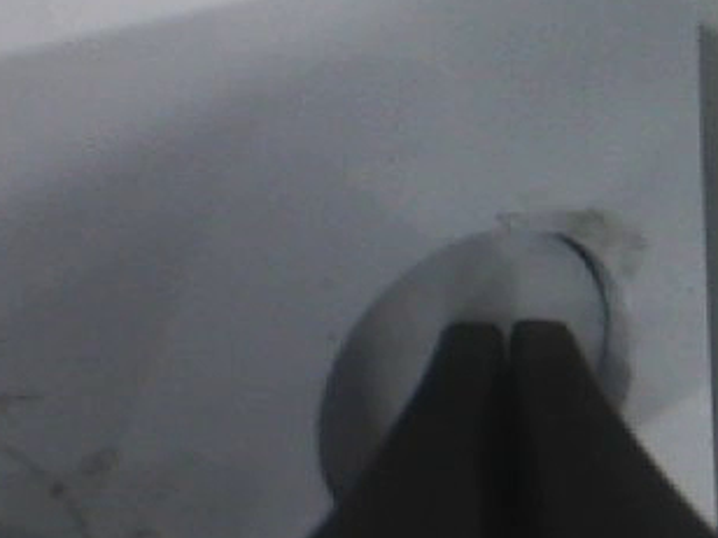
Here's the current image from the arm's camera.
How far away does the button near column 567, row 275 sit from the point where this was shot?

Approximately 5 inches

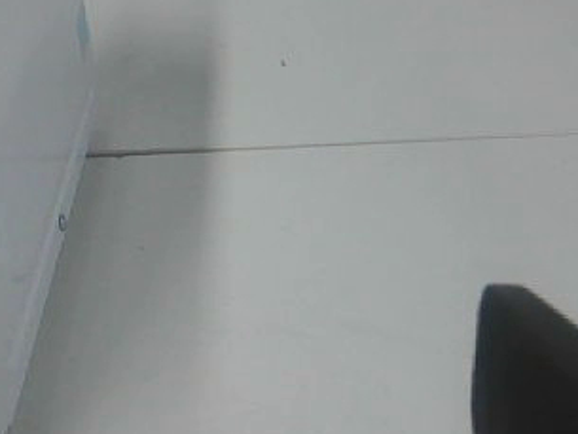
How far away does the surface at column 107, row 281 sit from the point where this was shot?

Approximately 19 inches

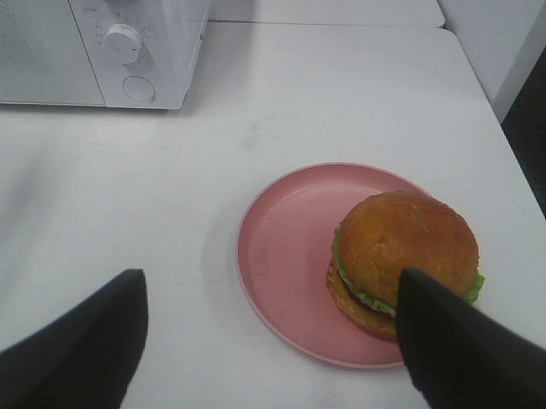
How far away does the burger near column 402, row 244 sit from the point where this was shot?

Approximately 12 inches

